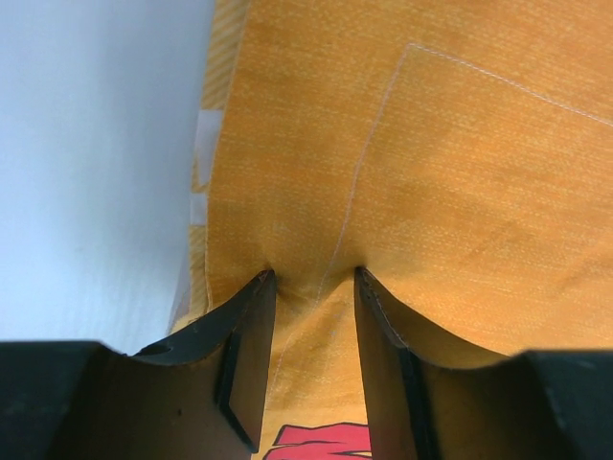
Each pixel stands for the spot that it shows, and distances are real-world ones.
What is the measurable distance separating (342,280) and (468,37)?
0.10 metres

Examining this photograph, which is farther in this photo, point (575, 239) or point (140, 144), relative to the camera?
point (575, 239)

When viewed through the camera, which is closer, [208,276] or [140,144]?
[140,144]

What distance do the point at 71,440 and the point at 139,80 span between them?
98mm

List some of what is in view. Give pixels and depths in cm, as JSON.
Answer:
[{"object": "orange cloth", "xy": [432, 163], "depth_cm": 13.1}]

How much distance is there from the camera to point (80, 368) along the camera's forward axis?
0.03 m

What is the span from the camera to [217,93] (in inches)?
4.44

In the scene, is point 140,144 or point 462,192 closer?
point 140,144

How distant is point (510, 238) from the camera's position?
5.95 inches

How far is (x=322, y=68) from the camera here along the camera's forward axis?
0.11 meters

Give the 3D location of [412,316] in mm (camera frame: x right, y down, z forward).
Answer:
(26, 22, 95)

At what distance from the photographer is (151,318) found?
0.15 meters

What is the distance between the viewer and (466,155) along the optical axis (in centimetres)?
13.1

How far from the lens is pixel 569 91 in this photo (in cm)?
12.3

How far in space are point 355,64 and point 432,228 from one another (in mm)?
66

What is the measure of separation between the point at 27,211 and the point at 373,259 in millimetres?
123

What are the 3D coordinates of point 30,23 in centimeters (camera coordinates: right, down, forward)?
(-7.2, -5.3, 9.5)

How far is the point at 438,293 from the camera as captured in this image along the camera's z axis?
0.525 ft
